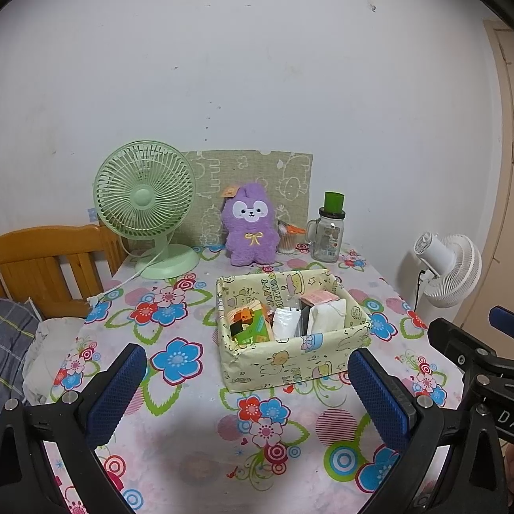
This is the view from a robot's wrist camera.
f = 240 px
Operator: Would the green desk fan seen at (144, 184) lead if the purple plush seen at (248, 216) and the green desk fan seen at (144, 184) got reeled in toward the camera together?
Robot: yes
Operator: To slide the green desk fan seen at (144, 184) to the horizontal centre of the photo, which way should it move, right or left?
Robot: right
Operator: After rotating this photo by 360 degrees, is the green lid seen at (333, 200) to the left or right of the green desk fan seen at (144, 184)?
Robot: right
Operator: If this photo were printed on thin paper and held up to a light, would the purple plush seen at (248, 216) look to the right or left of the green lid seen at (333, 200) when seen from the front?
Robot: left
